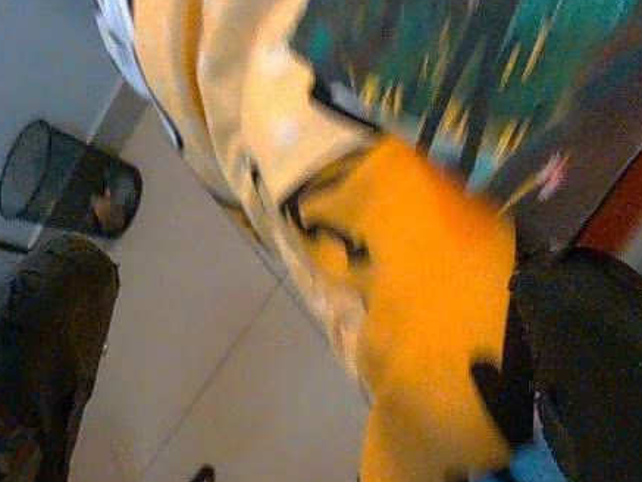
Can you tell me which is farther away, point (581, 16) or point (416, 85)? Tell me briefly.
That's point (416, 85).
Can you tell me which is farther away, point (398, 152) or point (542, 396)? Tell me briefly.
That's point (398, 152).
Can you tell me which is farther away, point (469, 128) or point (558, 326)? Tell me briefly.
That's point (469, 128).
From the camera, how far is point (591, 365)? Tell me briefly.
That's 8.2 cm.
